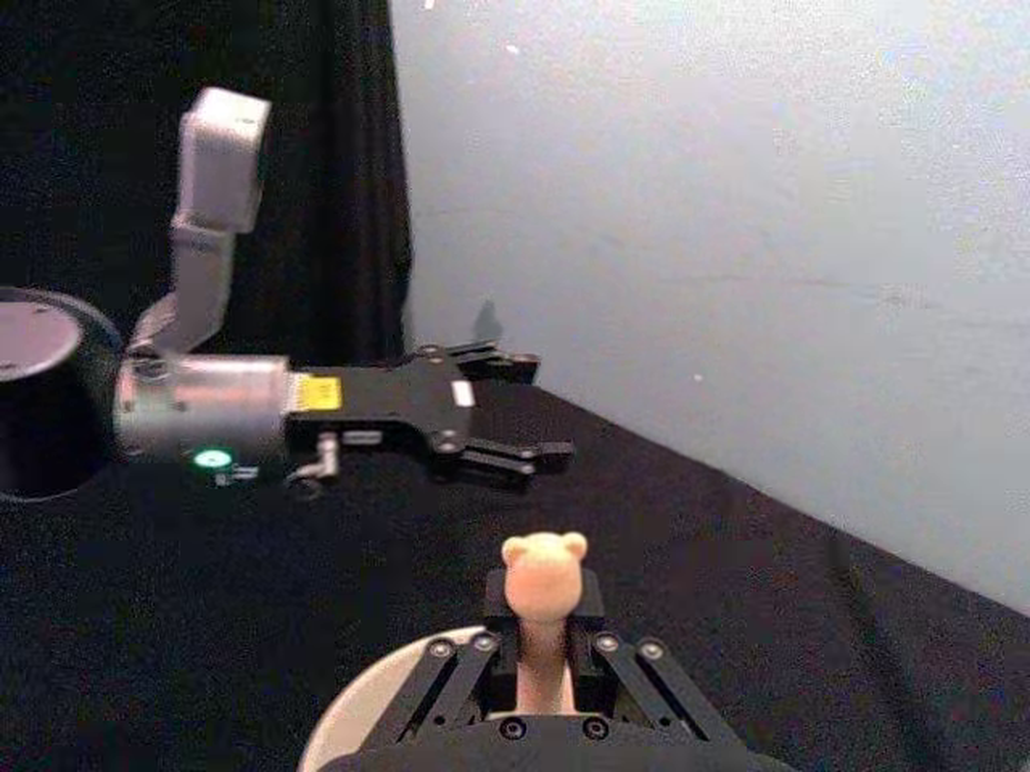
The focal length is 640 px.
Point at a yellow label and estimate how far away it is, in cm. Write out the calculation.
Pixel: (322, 393)
Edge pixels: (298, 393), (340, 393)
Apparent size = 340 - 298 = 42 px
Real size ≈ 2.1 cm
Distance = focal length * real size / apparent size = 640 * 2.1 / 42 = 32.0 cm
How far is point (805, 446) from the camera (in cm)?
49.6
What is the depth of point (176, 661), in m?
0.345
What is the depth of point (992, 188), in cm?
36.9
